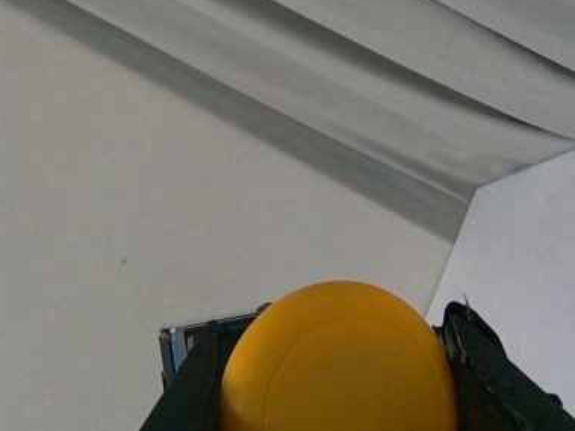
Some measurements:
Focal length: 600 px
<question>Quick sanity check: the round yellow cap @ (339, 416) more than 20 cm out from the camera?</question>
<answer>No.</answer>
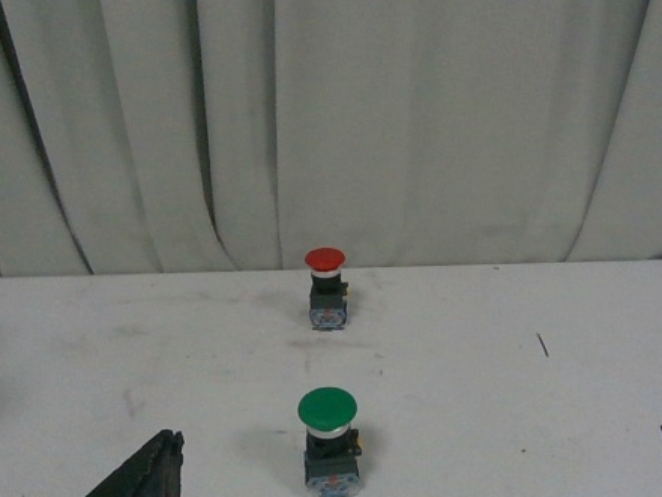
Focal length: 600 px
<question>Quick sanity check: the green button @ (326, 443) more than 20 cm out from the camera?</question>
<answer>Yes.</answer>
